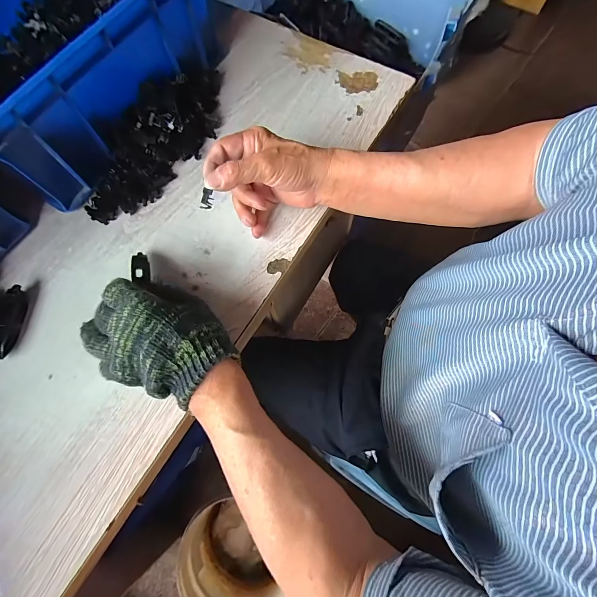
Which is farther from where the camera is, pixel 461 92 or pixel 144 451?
pixel 461 92

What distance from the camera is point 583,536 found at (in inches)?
6.11

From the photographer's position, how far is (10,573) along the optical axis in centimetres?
28.7

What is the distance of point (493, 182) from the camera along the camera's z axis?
1.013ft

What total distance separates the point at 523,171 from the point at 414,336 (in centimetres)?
18.7

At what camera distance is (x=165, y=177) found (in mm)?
403

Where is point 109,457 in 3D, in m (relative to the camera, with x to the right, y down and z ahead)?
(-0.184, 0.154, 0.311)

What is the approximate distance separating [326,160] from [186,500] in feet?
3.316

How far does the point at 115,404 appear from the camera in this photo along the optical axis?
32.7 cm

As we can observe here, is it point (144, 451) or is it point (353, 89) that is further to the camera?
point (353, 89)

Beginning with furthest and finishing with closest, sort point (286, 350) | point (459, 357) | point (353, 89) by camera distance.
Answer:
1. point (286, 350)
2. point (353, 89)
3. point (459, 357)

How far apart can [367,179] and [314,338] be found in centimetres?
82.3

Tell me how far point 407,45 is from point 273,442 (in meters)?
0.868

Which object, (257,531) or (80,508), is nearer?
(257,531)

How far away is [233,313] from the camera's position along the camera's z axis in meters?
0.354

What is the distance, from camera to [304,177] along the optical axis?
0.324 m

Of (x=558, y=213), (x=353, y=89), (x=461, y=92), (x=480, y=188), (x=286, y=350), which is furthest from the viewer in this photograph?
(x=461, y=92)

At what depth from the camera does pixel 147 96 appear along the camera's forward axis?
0.389 meters

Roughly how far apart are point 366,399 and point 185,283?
0.967 feet

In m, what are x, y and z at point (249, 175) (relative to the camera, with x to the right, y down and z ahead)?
(-0.047, -0.118, 0.307)

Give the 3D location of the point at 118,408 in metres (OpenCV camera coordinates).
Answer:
(-0.183, 0.112, 0.327)

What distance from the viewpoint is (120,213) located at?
396 millimetres

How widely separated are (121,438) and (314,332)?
828mm
